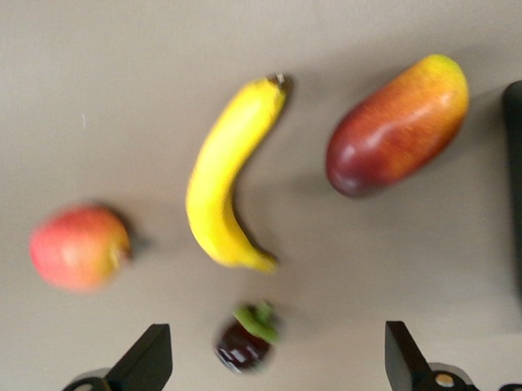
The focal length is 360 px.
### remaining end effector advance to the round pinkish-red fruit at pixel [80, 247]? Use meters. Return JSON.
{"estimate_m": 0.155}

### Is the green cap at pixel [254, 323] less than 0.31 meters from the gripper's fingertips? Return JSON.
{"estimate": true}

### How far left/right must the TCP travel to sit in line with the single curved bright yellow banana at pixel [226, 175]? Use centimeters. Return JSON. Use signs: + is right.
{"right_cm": -5.3}

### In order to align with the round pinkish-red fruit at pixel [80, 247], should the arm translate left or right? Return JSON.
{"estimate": "left"}

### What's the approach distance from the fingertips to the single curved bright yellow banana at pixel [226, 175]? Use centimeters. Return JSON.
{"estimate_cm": 14.0}

